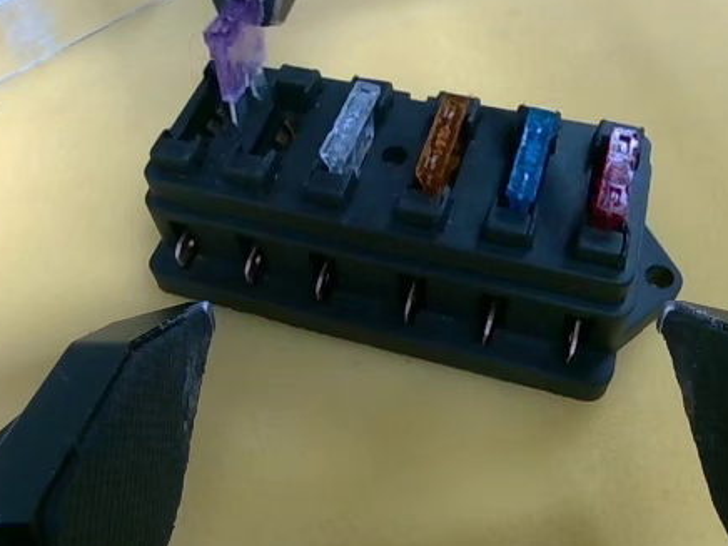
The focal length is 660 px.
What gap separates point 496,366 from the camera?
0.414ft

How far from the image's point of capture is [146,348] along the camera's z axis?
7.9 cm

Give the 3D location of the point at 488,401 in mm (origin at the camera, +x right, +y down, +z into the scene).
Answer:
(24, 25, 128)

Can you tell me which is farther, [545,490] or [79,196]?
[79,196]

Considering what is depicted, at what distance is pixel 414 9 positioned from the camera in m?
0.197

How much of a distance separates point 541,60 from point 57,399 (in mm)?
156

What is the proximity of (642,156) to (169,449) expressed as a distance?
0.096m

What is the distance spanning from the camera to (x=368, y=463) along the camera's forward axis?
0.402 feet

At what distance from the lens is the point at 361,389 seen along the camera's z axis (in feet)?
0.432

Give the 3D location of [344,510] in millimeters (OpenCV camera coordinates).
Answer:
(-3, 41, 117)

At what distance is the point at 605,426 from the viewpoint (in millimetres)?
124

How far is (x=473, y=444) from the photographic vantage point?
12.4 cm

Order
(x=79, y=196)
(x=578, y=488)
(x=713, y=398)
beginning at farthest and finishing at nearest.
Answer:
(x=79, y=196), (x=578, y=488), (x=713, y=398)

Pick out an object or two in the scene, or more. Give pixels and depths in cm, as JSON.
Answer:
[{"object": "purple fuse", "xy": [232, 45], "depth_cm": 11.9}]

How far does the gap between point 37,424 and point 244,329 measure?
7.6 centimetres

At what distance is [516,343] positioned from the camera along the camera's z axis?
12.6 cm

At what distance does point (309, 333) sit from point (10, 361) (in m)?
0.062

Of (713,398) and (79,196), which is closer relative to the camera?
(713,398)
